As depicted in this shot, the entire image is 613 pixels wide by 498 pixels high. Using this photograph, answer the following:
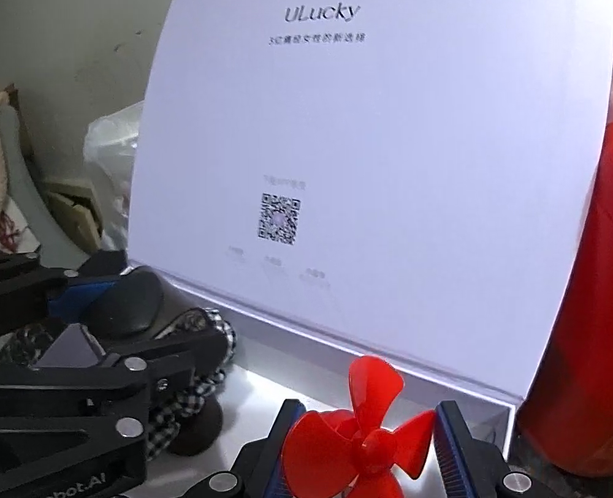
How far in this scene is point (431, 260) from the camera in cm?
12.6

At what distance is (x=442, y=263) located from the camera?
12.4 centimetres

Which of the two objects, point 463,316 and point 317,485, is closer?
point 317,485

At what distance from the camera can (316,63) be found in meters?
0.140

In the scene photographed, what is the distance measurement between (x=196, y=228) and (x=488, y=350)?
14.2 centimetres

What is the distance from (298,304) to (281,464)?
82mm

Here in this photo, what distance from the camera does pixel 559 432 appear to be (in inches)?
4.87

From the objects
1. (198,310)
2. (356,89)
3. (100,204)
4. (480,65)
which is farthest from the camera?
(100,204)

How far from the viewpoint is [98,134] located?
0.730ft

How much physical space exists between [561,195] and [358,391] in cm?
8.9

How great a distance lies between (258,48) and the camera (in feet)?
0.504

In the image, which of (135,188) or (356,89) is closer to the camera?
(356,89)

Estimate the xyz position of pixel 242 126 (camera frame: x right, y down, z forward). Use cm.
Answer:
(-3.0, -5.5, 16.1)

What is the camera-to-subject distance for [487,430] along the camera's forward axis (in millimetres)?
127

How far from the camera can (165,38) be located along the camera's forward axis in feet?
0.615

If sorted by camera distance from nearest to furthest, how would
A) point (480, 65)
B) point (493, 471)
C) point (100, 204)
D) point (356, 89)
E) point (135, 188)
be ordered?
1. point (493, 471)
2. point (480, 65)
3. point (356, 89)
4. point (135, 188)
5. point (100, 204)

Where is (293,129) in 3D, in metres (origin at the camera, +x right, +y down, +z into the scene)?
(-0.006, -0.048, 0.148)

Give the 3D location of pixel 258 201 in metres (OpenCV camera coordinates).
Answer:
(-0.020, -0.020, 0.160)

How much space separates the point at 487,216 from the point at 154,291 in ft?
0.406

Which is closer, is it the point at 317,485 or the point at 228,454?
the point at 317,485

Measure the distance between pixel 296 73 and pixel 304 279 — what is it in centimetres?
8.6

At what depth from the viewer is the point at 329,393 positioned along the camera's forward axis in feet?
0.580

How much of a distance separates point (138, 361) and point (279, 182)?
0.286ft
